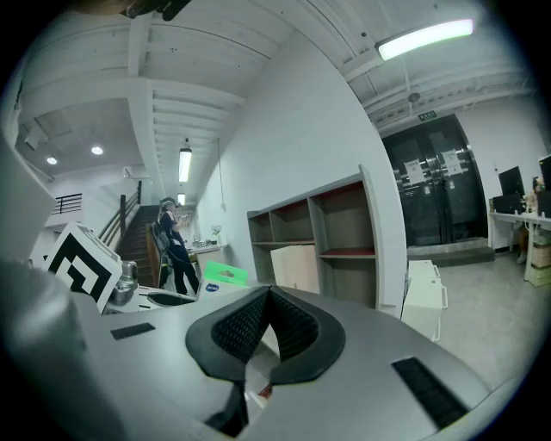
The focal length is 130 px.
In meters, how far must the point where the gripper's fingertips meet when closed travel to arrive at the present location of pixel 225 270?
0.10

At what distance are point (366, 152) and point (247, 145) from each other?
3.482 ft

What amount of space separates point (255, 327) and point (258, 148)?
46.43 inches

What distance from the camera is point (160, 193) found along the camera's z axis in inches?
106.66

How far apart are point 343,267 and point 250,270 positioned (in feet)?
3.21

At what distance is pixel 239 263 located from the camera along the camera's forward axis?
1.48 meters

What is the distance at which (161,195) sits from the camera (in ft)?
9.26

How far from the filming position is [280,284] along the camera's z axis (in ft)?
1.91

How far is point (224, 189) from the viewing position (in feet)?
5.50

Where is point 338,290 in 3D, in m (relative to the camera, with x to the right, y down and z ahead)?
(0.337, 0.360, 0.593)

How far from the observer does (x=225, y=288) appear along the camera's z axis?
0.515 ft

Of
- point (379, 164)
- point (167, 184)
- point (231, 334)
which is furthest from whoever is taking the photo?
point (167, 184)

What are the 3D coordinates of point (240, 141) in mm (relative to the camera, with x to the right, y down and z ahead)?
(-362, -865, 1252)

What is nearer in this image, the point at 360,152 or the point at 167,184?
the point at 360,152

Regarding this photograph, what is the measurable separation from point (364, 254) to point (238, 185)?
1.27 metres

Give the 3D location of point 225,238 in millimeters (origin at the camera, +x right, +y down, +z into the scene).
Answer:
(-705, 235, 1796)

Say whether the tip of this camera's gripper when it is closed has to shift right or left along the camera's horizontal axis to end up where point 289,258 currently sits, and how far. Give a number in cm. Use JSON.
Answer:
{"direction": "right", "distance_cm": 7.0}

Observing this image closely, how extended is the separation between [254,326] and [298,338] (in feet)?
0.11

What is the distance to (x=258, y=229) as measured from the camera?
105.6cm

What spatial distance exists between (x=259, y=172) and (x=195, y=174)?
97.89 inches

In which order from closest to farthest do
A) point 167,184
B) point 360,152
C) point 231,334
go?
point 231,334
point 360,152
point 167,184

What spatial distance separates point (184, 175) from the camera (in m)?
2.08

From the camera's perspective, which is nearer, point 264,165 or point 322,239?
point 322,239

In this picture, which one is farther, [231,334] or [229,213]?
[229,213]

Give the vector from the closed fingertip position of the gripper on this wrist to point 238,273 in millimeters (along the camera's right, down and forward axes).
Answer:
(-49, 27, 84)

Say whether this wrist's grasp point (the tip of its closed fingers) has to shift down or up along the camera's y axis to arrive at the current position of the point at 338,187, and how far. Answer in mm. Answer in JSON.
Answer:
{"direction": "up", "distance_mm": 184}

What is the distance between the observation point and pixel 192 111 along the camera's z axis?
48.25 inches
